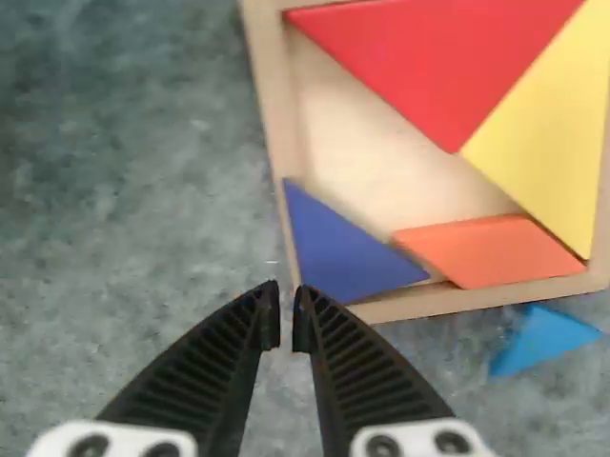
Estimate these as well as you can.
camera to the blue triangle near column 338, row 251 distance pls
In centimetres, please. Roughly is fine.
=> I'd estimate 16 centimetres.
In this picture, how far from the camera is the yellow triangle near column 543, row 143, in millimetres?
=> 147 millimetres from the camera.
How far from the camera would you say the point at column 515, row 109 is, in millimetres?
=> Approximately 142 millimetres.
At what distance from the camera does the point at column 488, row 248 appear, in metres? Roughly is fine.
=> Its depth is about 0.16 metres.
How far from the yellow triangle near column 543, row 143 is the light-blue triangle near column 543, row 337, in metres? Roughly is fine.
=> 0.08 metres or so.
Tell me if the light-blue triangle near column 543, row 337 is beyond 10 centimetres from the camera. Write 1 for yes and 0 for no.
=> 1
